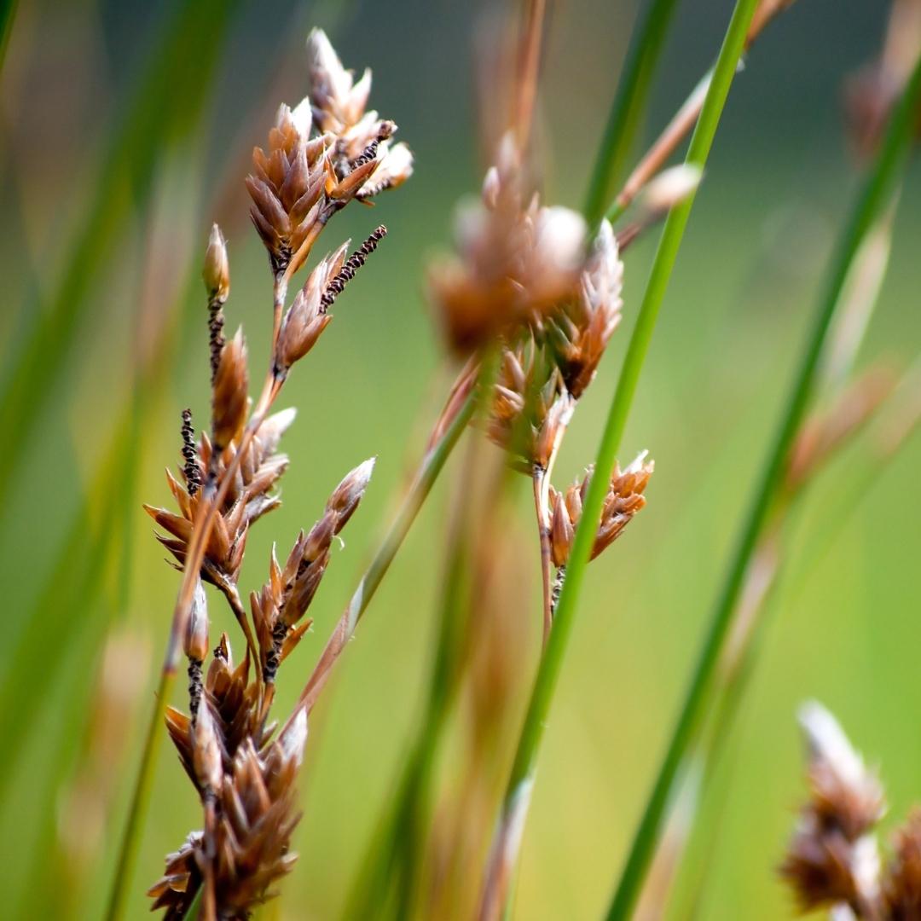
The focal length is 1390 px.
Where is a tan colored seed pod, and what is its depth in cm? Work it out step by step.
Position in the image: (589, 315)
Endpoints: (569, 391), (610, 226)
Apparent span = sqrt((610 - 569)**2 + (391 - 226)**2) = 170 px
Actual span ~ 1.2 cm
Distance from the camera = focal length * actual span / apparent span = 1390 * 1.2 / 170 = 9.8 cm
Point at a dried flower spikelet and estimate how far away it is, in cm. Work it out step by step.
Position in the image: (506, 260)
Endpoints: (461, 352), (535, 197)
Apparent span = sqrt((535 - 461)**2 + (352 - 197)**2) = 172 px
Actual span ~ 1.0 cm
Distance from the camera = focal length * actual span / apparent span = 1390 * 1.0 / 172 = 8.1 cm
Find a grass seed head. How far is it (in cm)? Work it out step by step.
Position in the image: (836, 824)
Endpoints: (828, 711), (837, 905)
Apparent span = sqrt((837 - 828)**2 + (905 - 711)**2) = 194 px
Actual span ~ 1.6 cm
Distance from the camera = focal length * actual span / apparent span = 1390 * 1.6 / 194 = 11.5 cm
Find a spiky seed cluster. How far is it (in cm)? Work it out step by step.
Position in the image: (321, 159)
Endpoints: (273, 269), (367, 70)
Apparent span = sqrt((367 - 273)**2 + (269 - 70)**2) = 220 px
Actual span ~ 1.5 cm
Distance from the camera = focal length * actual span / apparent span = 1390 * 1.5 / 220 = 9.5 cm
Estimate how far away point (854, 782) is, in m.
0.115
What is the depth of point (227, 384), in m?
0.091
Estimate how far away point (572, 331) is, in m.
0.098
